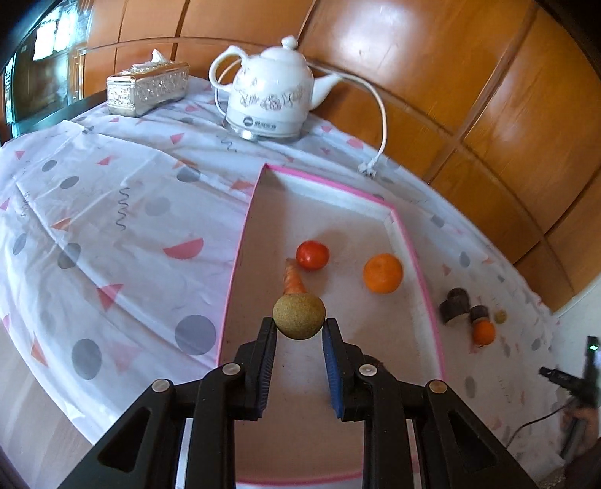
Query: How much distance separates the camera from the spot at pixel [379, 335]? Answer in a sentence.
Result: The camera sees the spot at pixel [379, 335] at a depth of 7.6 in.
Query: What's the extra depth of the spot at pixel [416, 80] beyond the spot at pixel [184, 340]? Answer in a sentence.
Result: Relative to the camera, the spot at pixel [416, 80] is deeper than the spot at pixel [184, 340] by 7.6 in.
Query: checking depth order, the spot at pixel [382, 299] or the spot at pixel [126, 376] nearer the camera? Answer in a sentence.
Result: When the spot at pixel [382, 299] and the spot at pixel [126, 376] are compared by distance to the camera, the closer is the spot at pixel [126, 376].
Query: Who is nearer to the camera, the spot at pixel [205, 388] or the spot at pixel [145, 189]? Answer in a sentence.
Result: In the depth comparison of the spot at pixel [205, 388] and the spot at pixel [145, 189], the closer one is the spot at pixel [205, 388].
